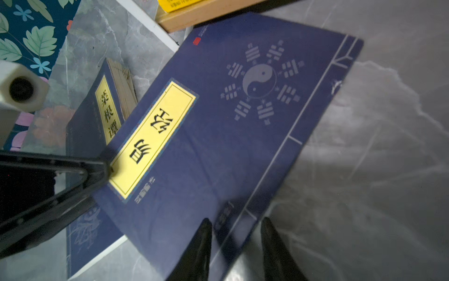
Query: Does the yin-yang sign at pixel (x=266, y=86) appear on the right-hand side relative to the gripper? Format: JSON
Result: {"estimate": true}
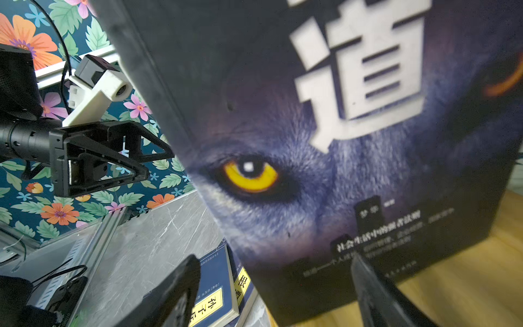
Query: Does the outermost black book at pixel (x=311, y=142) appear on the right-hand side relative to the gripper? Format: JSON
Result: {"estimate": true}
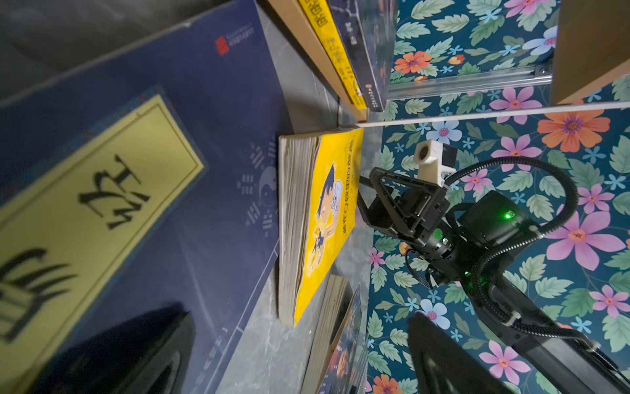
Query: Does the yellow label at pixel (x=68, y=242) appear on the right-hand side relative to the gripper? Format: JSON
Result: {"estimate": false}
